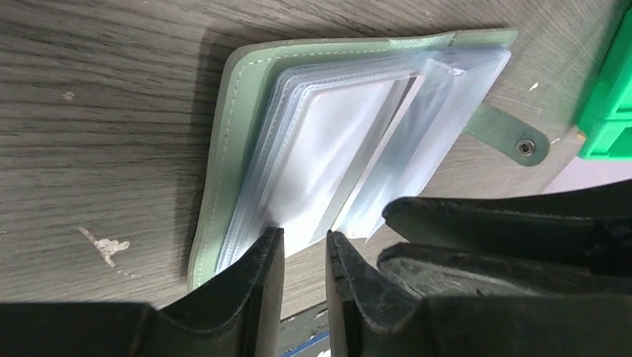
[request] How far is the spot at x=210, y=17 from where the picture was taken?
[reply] ~0.092 m
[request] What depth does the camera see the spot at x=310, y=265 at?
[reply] ~0.234 m
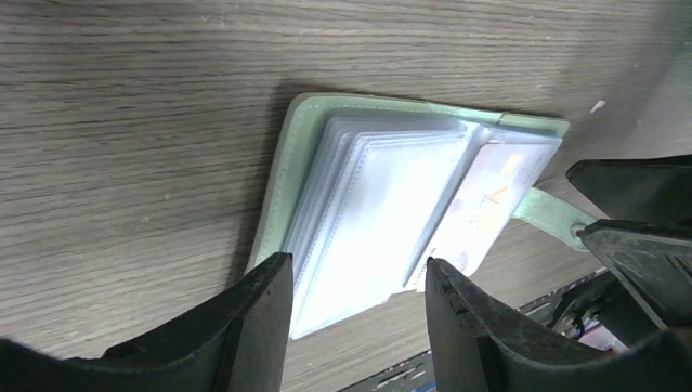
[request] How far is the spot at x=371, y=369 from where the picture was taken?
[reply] ~0.298 m
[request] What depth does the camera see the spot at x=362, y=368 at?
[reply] ~0.288 m
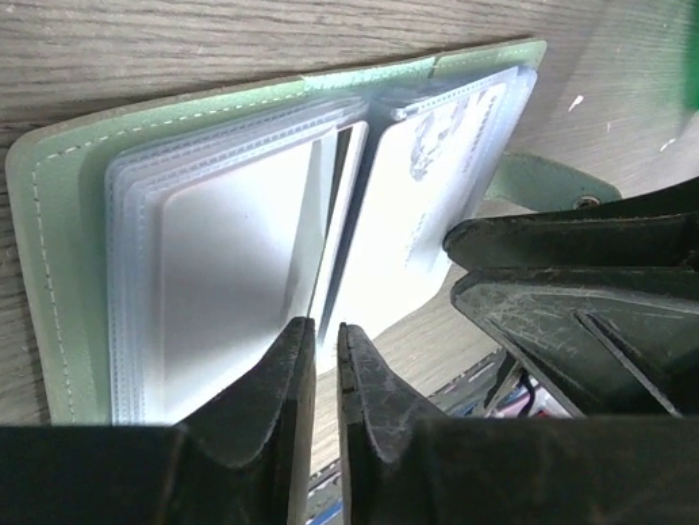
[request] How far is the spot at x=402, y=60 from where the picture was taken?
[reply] ~0.139 m
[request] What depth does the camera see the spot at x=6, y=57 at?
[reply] ~0.076 m
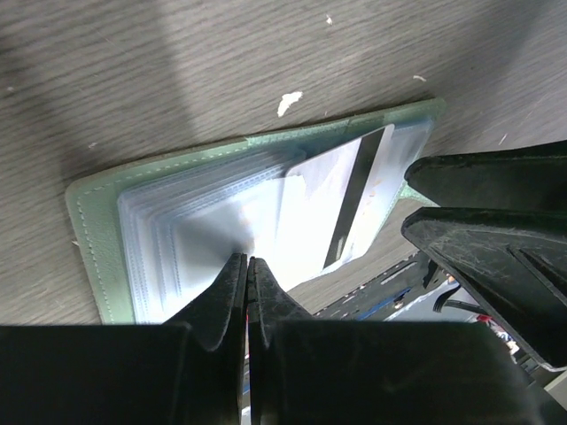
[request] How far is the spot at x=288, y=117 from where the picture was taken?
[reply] ~0.133 m
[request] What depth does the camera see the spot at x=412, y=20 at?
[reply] ~0.135 m
